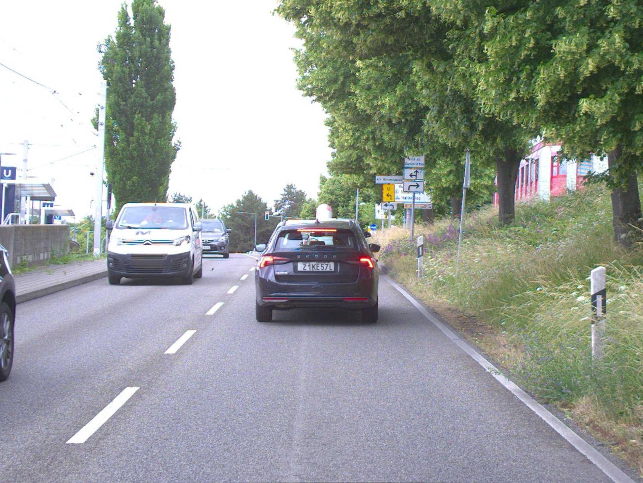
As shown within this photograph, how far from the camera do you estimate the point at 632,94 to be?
49.4ft

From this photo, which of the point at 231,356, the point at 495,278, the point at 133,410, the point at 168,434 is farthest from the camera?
the point at 495,278

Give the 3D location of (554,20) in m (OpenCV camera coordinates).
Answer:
(2.68, -2.52, 15.78)

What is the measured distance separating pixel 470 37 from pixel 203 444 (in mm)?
9082

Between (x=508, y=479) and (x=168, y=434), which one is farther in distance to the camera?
(x=168, y=434)

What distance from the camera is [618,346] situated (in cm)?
1045

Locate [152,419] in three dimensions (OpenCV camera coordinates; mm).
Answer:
(-1276, 1335, 10426)

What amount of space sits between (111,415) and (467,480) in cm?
344

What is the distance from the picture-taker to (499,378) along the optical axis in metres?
13.4

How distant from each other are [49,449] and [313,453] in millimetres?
1728

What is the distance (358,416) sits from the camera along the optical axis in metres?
10.6

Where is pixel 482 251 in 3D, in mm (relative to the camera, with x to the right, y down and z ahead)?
(3462, 216, 29550)

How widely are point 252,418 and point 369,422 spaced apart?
90cm

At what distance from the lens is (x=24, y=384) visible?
12.6 metres

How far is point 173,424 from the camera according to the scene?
10133 mm

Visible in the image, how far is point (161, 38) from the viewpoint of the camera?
63.4 m

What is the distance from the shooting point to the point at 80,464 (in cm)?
857

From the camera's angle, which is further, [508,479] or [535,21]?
[535,21]

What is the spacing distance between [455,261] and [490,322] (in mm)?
10254

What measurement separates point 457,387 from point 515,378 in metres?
0.75

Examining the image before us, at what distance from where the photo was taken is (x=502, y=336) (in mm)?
17820

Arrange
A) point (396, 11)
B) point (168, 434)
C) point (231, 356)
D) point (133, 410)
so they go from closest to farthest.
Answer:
1. point (168, 434)
2. point (133, 410)
3. point (231, 356)
4. point (396, 11)

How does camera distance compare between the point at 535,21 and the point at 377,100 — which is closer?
the point at 535,21
